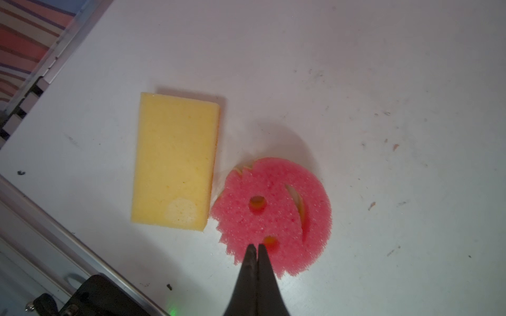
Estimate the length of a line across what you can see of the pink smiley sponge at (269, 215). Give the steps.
Real size: about 10.3 cm
Edge pixels: (222, 191), (326, 244)
Apparent size = sqrt((326 - 222)^2 + (244 - 191)^2) = 117 px
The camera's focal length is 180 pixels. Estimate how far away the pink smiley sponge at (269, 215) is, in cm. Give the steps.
Depth = focal length * real size / apparent size = 180 * 10.3 / 117 = 15.8 cm
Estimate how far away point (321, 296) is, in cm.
19.7
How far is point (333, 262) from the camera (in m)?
0.195
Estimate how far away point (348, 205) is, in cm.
19.0
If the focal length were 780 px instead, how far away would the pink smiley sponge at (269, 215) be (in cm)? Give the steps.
Depth = focal length * real size / apparent size = 780 * 10.3 / 117 = 68.7 cm
